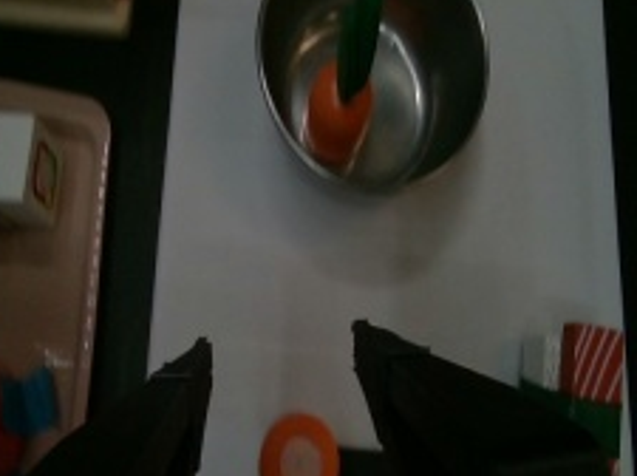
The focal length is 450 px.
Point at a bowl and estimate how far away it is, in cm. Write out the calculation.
Pixel: (428, 77)
Opposite edges: (259, 52), (485, 52)
Span in pixels = 485 - 259 = 226 px
Physical span ≈ 12.0 cm
Distance = focal length · physical span / span in pixels = 450 · 12.0 / 226 = 23.9 cm
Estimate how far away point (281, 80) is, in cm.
26.3
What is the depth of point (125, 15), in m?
0.272
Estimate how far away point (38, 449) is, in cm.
24.0
